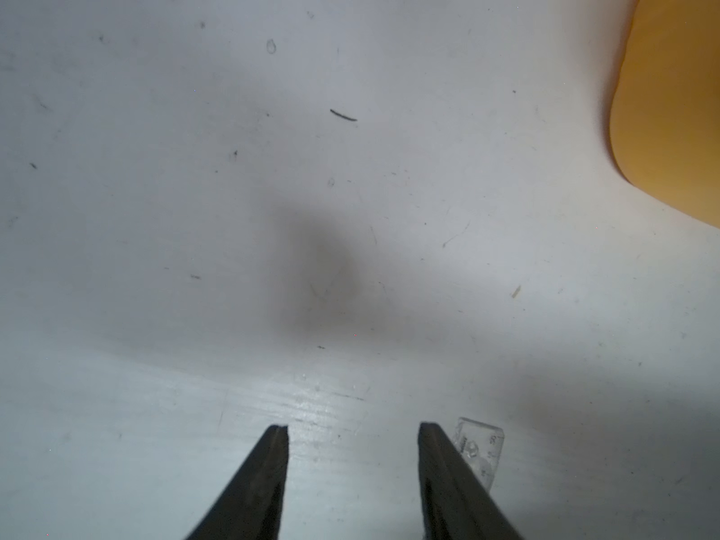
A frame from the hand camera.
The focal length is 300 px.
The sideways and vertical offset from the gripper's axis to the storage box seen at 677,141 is 15.5 cm right and 7.2 cm up.
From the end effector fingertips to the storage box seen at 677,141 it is 19.5 cm.
